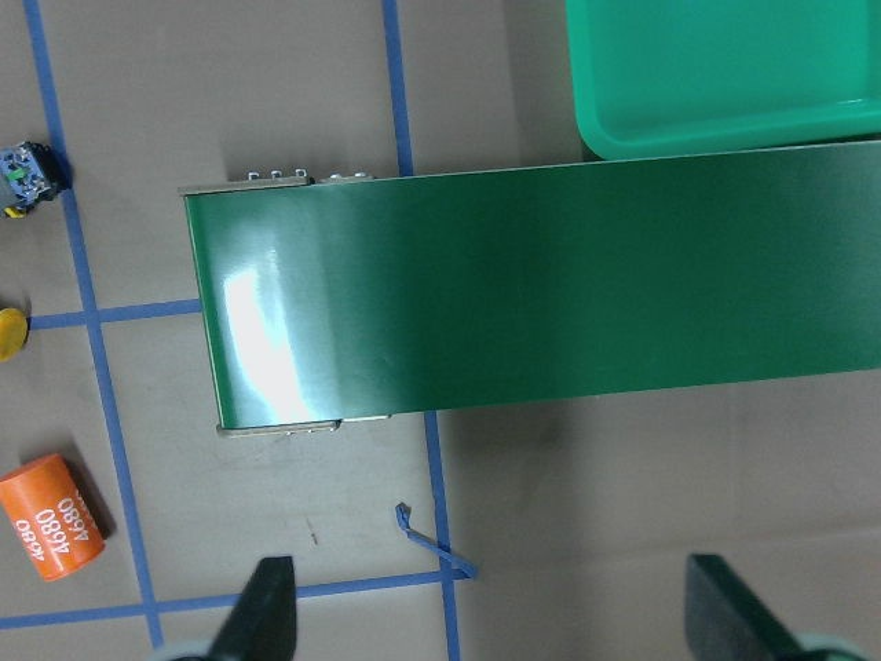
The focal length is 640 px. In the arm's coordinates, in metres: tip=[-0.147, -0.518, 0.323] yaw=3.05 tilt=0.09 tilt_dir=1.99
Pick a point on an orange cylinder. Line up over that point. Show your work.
Orange cylinder: pixel (41, 499)
Spot straight below the gripper: (446, 351)
Offset right in the picture ≈ -0.286 m
Offset up in the picture ≈ -0.110 m
Picture right, in the arm's axes = (cos(yaw), sin(yaw)) = (cos(3.05), sin(3.05)) = (-0.996, 0.091)
Picture up, in the arm's axes = (-sin(yaw), cos(yaw)) = (-0.091, -0.996)
Move = offset right · picture right + offset up · picture up = -0.286 · (-0.996, 0.091) + (-0.110) · (-0.091, -0.996) = (0.295, 0.084) m
Target = tip + move = (-0.147, -0.518) + (0.295, 0.084) = (0.148, -0.434) m
Length of the move = √(0.295² + 0.084²) = 0.307 m
Lined up before the move (within 0.02 m)? 0.307 ≥ 0.02, so no
